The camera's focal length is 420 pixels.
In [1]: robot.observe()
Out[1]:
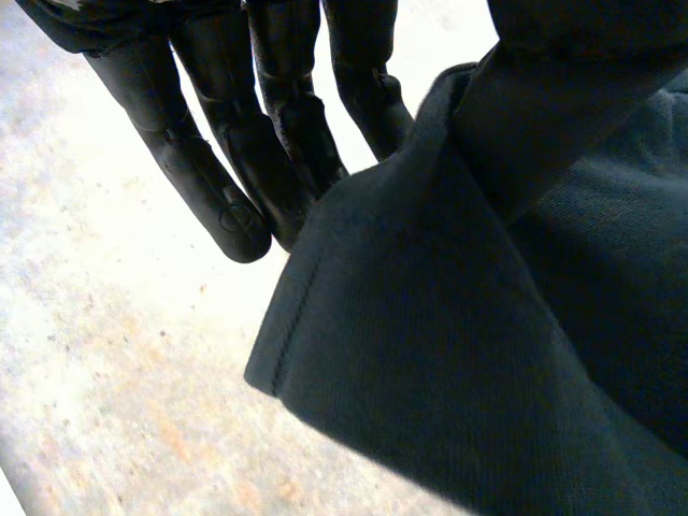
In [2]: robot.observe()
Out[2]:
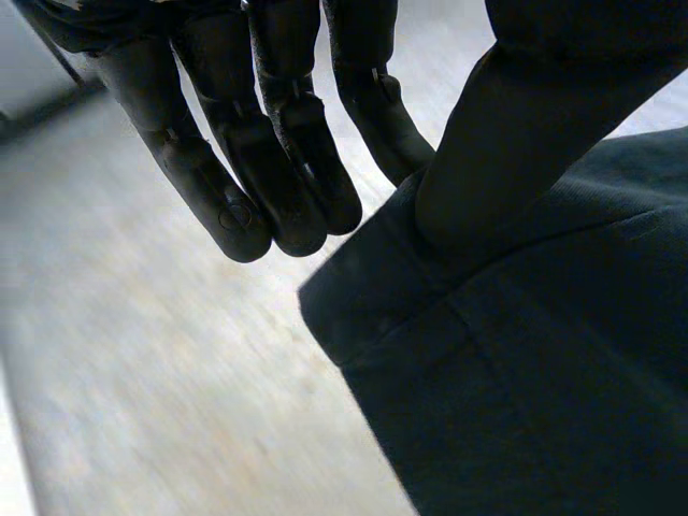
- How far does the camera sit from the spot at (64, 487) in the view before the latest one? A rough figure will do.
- 66 centimetres
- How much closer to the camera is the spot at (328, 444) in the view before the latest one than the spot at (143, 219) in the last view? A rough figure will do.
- 86 centimetres
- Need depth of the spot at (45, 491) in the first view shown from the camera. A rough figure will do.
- 66 centimetres
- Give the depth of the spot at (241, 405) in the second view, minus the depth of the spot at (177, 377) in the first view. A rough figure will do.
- 46 centimetres
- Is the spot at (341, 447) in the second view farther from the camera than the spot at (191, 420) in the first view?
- yes
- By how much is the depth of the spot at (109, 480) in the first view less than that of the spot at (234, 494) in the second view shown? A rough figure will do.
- 42 centimetres
